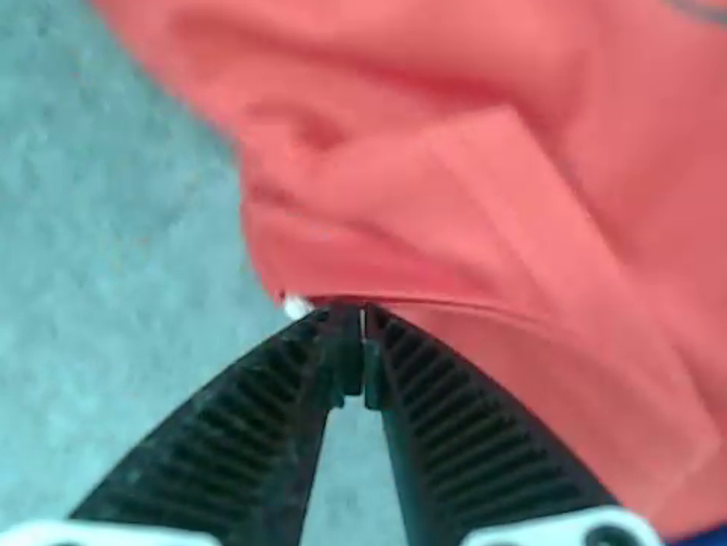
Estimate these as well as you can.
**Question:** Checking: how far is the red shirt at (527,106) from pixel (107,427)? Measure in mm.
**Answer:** Straight line: 146 mm.

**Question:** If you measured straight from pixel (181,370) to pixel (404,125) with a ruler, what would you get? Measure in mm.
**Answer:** Just about 94 mm.

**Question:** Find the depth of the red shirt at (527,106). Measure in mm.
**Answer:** 137 mm from the camera.

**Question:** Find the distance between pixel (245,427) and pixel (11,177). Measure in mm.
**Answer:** Somewhere around 101 mm.

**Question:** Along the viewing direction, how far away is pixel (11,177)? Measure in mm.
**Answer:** Around 163 mm.

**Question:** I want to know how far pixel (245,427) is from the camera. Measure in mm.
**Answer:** Maybe 99 mm.

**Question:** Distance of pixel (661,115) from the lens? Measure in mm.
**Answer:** Somewhere near 136 mm.

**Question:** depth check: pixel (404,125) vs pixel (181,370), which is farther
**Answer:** Pixel (181,370) is deeper.

